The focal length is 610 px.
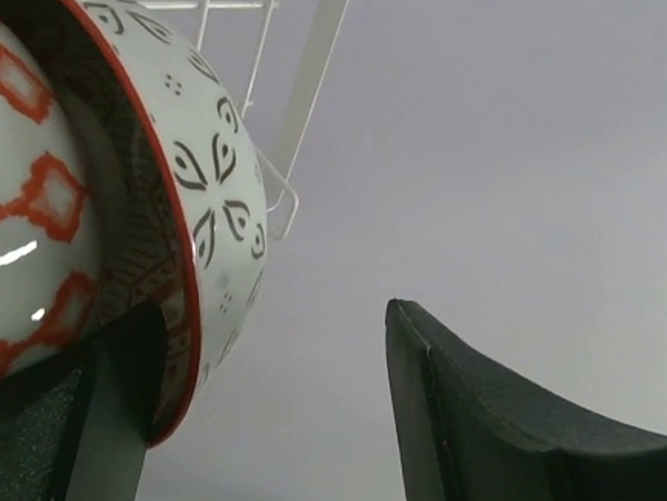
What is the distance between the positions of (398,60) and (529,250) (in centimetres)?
20.7

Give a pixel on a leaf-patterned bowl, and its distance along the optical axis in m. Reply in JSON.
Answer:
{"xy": [208, 174], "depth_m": 0.117}

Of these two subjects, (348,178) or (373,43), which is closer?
(373,43)

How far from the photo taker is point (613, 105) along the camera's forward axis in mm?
497

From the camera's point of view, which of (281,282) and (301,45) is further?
(281,282)

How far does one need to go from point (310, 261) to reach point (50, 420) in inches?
18.20

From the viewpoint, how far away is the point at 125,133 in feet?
0.405

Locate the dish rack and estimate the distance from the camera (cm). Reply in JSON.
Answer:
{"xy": [328, 11], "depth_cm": 26.4}

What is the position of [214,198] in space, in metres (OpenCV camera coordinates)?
(-0.024, -0.010, 0.118)

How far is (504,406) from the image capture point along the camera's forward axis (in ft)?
0.273

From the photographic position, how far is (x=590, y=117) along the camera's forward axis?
0.501 metres

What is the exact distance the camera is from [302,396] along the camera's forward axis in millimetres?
606

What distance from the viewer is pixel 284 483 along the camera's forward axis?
0.654m

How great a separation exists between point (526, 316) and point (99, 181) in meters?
0.522

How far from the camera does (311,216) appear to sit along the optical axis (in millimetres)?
524

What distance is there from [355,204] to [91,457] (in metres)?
0.437

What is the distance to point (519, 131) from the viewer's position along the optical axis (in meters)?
0.503

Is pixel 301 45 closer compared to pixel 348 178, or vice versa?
pixel 301 45

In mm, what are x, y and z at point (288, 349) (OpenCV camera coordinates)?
(-43, 94, 580)
